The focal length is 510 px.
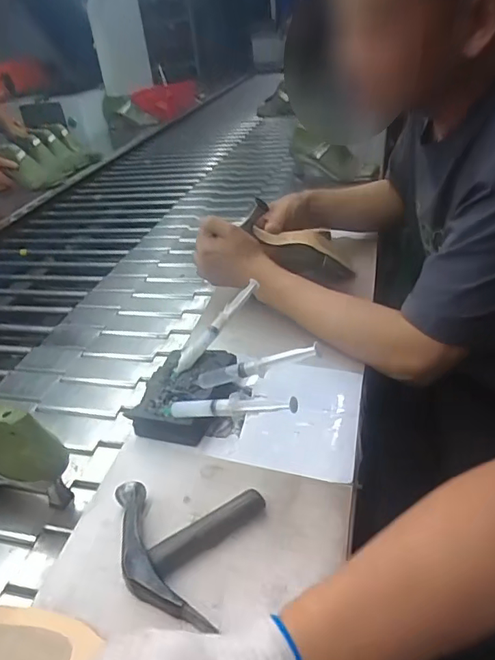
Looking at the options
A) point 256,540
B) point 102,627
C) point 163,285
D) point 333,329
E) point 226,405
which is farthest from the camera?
point 163,285

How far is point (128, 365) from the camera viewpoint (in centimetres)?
78.8

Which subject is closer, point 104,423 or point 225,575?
point 225,575

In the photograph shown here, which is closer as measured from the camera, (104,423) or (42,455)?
(42,455)

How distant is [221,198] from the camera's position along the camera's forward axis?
145.1cm

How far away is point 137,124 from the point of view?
8.219 ft

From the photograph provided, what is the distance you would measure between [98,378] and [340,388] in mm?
374

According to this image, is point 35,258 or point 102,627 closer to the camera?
point 102,627

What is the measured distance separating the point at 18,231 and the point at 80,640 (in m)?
1.232

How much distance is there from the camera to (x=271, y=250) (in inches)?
29.48

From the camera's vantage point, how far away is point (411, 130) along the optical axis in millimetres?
759

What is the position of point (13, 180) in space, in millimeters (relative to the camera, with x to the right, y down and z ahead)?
(-742, -473, 1605)

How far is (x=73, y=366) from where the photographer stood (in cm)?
80.6

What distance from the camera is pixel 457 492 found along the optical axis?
0.354 meters

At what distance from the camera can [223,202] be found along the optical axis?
142.0 centimetres

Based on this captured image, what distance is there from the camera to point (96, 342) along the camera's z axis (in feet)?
2.807

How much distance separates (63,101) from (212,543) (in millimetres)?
2293

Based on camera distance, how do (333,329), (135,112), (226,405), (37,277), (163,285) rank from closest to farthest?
(226,405)
(333,329)
(163,285)
(37,277)
(135,112)

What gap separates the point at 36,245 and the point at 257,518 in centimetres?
107.6

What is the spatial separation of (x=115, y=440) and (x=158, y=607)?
29.7cm

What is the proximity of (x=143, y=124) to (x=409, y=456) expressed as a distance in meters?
2.242

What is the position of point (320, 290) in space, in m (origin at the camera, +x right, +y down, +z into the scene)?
(0.097, -0.053, 0.668)

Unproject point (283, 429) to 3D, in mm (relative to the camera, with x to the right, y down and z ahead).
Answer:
(39, 109, 557)
